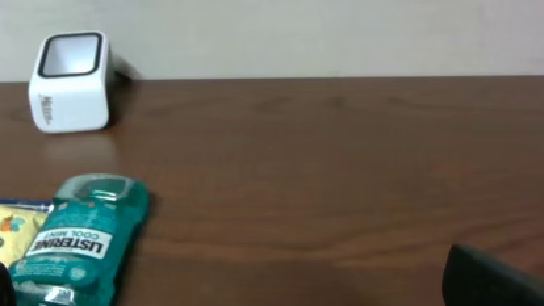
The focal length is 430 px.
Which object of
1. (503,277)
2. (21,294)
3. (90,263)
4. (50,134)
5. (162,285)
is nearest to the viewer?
(503,277)

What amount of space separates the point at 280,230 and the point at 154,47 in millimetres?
351

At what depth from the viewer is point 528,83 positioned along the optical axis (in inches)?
23.40

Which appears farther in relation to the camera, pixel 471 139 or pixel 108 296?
pixel 471 139

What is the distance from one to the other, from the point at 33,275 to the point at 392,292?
23.4 centimetres

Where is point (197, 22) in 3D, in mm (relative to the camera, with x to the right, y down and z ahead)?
(-100, -175, 558)

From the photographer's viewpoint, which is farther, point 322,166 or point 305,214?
point 322,166

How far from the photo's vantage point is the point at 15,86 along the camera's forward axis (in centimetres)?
58.1

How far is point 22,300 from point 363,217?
0.26 meters

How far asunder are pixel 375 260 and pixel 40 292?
230mm

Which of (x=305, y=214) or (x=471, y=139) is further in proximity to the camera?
(x=471, y=139)

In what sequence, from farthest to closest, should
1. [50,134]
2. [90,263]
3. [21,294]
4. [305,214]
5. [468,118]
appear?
[468,118], [50,134], [305,214], [90,263], [21,294]

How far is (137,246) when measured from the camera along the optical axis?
33.1 cm

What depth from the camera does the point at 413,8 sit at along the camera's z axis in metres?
0.56

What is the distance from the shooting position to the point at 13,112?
1.686ft

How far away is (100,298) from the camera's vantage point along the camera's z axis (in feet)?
0.86

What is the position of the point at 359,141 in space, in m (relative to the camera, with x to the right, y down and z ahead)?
(0.091, -0.013, 0.468)

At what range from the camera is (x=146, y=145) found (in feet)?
1.50

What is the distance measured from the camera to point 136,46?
57.4 centimetres

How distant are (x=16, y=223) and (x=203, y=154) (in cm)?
19.3

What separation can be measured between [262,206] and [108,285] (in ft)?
0.49

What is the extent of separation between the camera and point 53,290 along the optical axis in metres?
0.24

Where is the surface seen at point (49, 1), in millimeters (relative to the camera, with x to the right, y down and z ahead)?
(-302, -205, 537)
